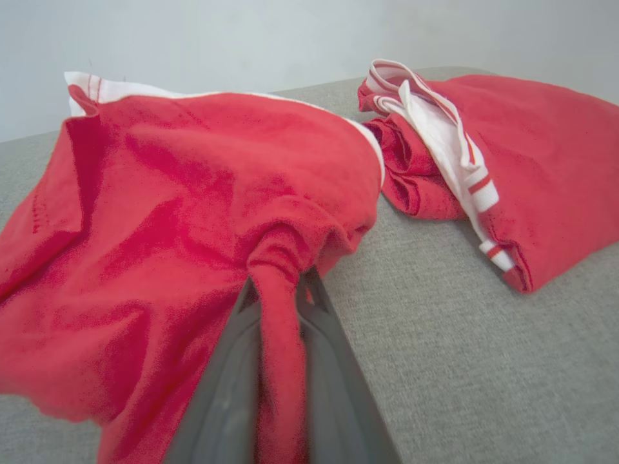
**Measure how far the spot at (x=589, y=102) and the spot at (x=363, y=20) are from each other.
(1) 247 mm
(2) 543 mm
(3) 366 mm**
(3)

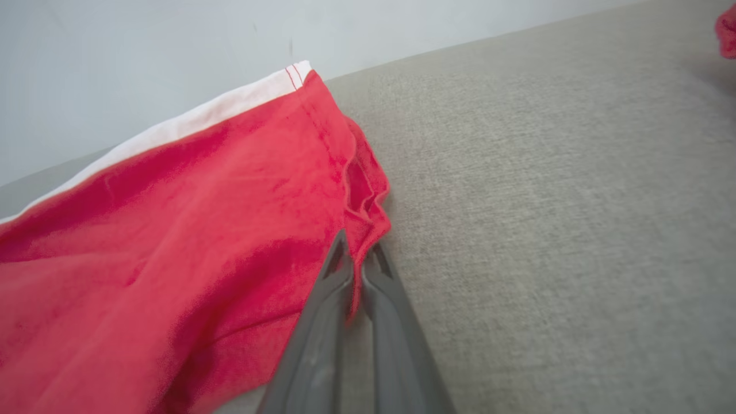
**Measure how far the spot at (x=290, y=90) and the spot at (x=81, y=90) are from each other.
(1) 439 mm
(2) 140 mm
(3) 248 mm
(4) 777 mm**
(1)

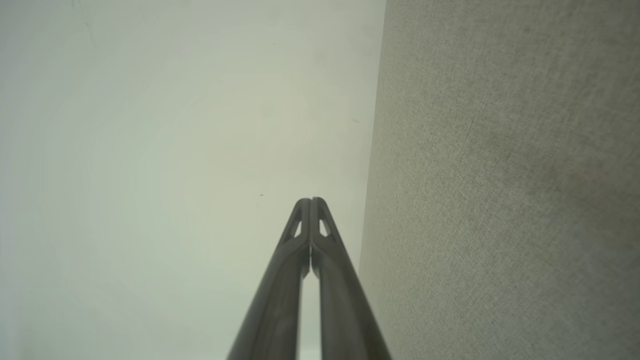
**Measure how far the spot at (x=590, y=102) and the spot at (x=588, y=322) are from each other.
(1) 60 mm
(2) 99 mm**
(2)

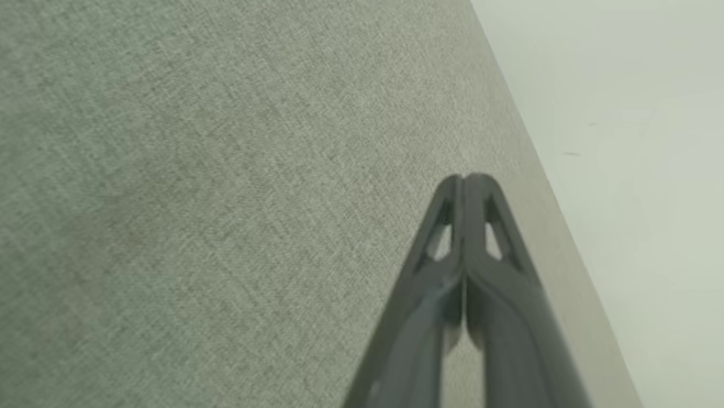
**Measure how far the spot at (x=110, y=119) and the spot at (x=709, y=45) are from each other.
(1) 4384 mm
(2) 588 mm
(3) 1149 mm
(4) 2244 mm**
(2)

